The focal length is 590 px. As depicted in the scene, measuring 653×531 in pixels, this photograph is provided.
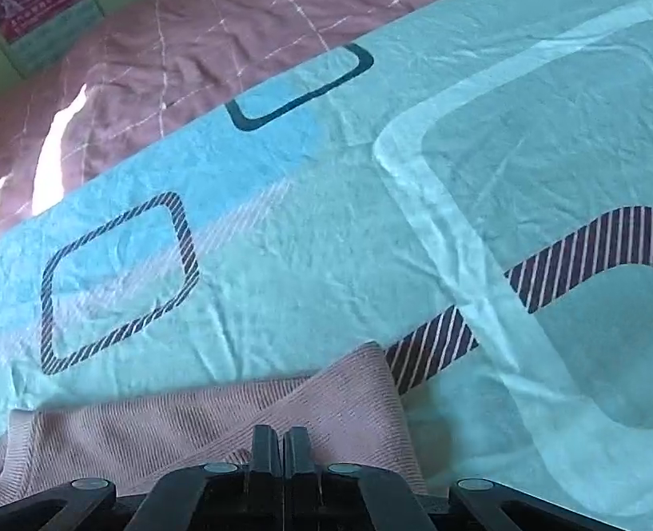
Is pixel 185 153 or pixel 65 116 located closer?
pixel 185 153

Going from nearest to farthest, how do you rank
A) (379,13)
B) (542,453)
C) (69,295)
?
(542,453) < (69,295) < (379,13)

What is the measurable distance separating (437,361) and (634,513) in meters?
0.100

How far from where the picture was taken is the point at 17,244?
41.3 centimetres

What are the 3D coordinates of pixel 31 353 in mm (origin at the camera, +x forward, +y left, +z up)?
(326, 177, -52)

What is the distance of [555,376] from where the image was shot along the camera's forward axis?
0.701ft

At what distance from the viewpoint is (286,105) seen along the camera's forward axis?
40.0 centimetres

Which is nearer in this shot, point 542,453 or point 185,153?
point 542,453

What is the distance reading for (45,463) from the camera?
10.23 inches

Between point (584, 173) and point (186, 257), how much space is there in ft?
0.717

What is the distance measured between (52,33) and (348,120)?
86.56 inches

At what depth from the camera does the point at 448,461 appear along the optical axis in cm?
20.9

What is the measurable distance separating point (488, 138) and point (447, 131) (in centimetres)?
2.5

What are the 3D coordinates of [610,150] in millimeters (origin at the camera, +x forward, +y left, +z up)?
(273, -143, 58)

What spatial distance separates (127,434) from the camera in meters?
0.260

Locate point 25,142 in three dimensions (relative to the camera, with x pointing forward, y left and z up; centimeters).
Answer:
(132.2, 73.3, 31.2)

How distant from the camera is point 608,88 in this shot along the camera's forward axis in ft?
0.989

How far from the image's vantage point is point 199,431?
0.818 ft

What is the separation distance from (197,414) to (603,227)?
0.200m

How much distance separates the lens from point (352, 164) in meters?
0.334

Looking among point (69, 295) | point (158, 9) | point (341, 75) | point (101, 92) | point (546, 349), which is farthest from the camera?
point (158, 9)

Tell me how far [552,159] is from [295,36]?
0.805 meters

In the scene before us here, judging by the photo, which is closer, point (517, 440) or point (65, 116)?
point (517, 440)
